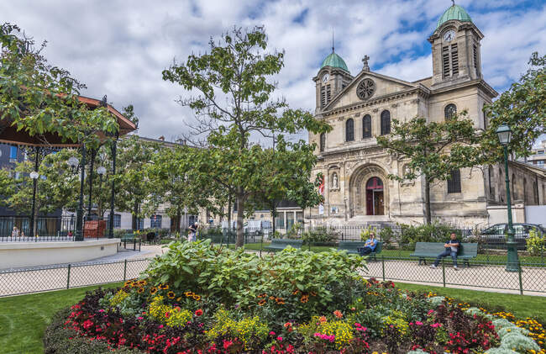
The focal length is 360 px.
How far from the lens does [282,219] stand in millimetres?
46156

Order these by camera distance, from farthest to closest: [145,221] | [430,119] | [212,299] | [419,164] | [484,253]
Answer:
[145,221], [430,119], [419,164], [484,253], [212,299]

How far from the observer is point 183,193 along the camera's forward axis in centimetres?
3112

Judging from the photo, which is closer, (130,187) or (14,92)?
(14,92)

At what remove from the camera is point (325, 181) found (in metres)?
39.8

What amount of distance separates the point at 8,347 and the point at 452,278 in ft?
37.6

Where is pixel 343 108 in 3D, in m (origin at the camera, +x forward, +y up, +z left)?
(39.03, 7.57, -7.80)

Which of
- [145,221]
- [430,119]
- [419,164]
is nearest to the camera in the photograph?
[419,164]

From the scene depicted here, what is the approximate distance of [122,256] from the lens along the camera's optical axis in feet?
57.0

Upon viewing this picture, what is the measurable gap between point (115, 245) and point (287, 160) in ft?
36.7

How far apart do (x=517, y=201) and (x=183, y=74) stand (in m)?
26.9

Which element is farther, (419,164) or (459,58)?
(459,58)

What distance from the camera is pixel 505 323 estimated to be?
5352 mm

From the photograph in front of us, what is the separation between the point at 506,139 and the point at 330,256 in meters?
10.6

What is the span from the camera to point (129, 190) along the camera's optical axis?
2873 cm

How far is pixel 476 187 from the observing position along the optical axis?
2991cm

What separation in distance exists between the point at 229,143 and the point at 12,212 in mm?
36988

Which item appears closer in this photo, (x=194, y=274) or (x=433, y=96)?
(x=194, y=274)

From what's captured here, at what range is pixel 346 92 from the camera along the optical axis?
39375mm

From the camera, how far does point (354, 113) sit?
126 ft

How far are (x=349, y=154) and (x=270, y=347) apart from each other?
3477 centimetres

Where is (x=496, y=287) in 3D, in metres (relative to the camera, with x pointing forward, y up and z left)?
(9.95, -3.08, -6.25)

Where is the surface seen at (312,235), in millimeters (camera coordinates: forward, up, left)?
(24859, -4117, -2794)
